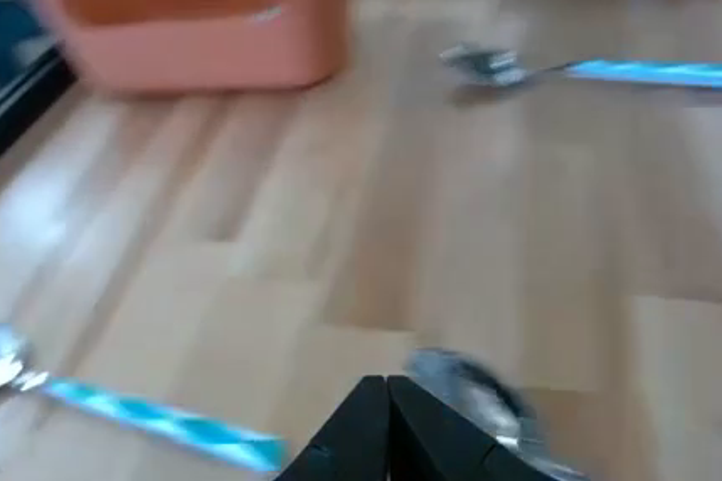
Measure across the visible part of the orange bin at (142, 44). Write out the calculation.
Physical span: about 18.3 cm
Edge pixels: (61, 46), (347, 46)
Apparent span = 347 - 61 = 286 px
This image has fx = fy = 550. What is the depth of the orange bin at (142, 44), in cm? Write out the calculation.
Distance from the camera = focal length * physical span / apparent span = 550 * 18.3 / 286 = 35.2 cm
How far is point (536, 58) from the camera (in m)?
0.348
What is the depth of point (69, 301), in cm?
25.7
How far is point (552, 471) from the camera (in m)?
0.178
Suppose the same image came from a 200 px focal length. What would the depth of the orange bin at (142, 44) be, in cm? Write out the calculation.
Distance from the camera = focal length * physical span / apparent span = 200 * 18.3 / 286 = 12.8 cm
